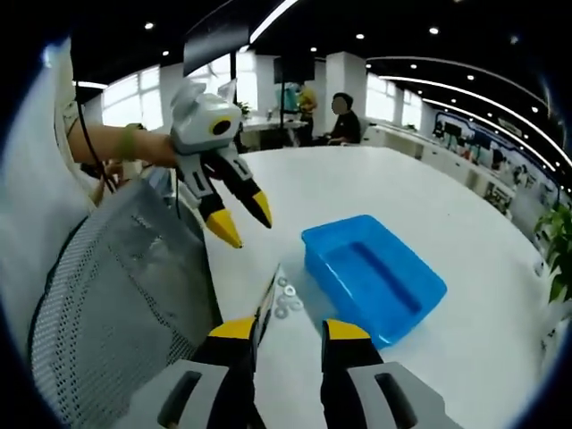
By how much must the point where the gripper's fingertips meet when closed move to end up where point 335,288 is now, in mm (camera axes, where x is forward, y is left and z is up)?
(64, -45, -2)

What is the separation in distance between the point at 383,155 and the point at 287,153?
0.53 m

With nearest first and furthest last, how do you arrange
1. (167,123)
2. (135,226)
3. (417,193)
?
(135,226)
(417,193)
(167,123)

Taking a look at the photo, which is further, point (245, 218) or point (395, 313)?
point (245, 218)

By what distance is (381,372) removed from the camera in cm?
4.7

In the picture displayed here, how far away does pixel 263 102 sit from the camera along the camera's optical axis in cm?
353.6

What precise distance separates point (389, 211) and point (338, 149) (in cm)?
58.3

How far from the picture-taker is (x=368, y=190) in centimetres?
47.2

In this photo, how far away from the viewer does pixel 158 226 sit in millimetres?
208

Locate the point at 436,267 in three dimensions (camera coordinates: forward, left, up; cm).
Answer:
(24.8, -25.4, -6.8)

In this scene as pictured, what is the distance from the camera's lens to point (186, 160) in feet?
0.61

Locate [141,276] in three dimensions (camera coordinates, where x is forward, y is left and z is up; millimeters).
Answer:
(156, 162, -53)

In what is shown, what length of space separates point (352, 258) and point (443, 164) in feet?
8.47

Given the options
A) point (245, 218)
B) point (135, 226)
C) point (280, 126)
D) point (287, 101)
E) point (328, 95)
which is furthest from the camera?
point (328, 95)

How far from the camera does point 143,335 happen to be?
12.2 cm

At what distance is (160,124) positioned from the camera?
9.448 feet

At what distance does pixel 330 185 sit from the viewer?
1.595 ft

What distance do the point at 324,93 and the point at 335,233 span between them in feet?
15.87

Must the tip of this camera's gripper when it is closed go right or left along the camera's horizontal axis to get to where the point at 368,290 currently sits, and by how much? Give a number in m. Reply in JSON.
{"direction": "right", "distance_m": 0.099}

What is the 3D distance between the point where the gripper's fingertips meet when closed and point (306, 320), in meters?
0.08

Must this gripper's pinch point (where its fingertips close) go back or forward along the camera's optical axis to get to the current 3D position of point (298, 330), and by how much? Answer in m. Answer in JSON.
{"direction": "forward", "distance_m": 0.057}

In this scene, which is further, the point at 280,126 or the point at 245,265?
the point at 280,126

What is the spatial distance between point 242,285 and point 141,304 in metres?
0.13

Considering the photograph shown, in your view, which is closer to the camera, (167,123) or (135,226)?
(135,226)

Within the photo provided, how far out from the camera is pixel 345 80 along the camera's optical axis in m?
2.78

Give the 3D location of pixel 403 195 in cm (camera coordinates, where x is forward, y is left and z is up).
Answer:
(47.0, -33.1, 9.6)

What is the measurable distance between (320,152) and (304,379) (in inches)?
31.98
